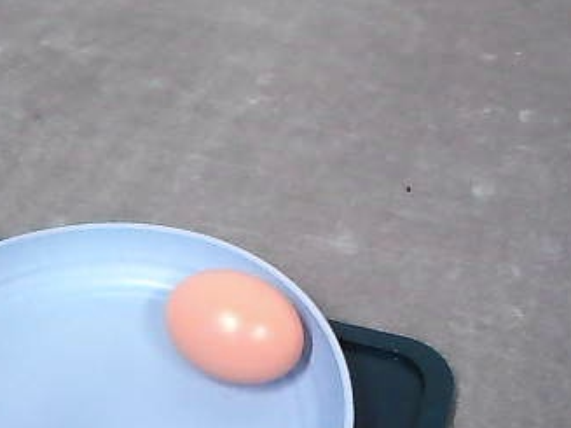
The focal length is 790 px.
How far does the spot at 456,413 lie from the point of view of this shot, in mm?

~319 mm

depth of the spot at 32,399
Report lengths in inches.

~12.3 in

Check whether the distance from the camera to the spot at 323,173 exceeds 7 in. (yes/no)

yes

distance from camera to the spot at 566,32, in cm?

~57.1 cm

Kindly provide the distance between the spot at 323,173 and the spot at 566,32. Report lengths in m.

~0.244 m

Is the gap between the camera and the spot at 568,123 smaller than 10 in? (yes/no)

no

